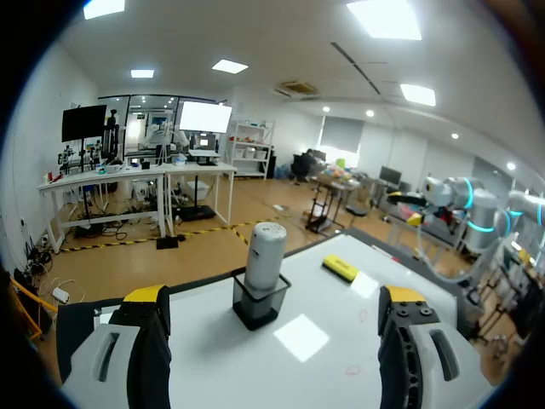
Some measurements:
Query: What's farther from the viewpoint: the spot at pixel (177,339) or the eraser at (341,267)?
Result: It would be the eraser at (341,267).
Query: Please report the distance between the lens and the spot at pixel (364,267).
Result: 53.1 centimeters from the camera.
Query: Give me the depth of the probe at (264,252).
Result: Depth: 23.1 centimeters.
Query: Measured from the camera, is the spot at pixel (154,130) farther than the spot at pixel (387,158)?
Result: No
